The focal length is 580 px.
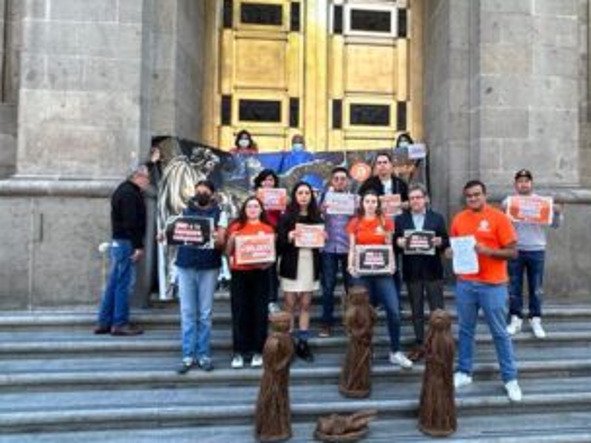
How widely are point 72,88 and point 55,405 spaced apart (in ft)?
15.7

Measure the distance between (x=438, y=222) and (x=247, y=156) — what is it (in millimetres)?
3974

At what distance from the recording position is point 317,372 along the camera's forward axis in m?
6.58

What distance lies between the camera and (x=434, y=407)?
551cm

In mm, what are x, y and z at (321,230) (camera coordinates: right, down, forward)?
(341, 101, 7030)

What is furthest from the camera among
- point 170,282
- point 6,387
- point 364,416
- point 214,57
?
point 214,57

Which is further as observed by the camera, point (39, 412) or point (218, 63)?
point (218, 63)

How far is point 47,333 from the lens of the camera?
7.98 meters

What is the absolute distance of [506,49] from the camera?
9.03 m

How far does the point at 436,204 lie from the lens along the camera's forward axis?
1029 cm

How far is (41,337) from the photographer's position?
776 cm

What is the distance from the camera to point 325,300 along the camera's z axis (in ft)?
24.9

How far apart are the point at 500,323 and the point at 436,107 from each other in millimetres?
5479

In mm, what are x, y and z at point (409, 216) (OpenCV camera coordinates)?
(1413, -62, 6960)

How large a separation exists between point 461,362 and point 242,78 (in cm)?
755

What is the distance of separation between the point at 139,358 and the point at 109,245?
5.19ft

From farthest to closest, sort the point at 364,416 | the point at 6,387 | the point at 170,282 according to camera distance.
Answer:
the point at 170,282 → the point at 6,387 → the point at 364,416

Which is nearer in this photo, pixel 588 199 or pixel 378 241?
pixel 378 241

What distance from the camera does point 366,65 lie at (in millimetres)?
11632

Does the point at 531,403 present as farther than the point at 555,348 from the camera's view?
No

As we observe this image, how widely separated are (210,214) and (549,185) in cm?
562

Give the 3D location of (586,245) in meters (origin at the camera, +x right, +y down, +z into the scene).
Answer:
(4.72, 0.40, 8.87)

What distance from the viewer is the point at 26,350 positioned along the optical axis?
736cm
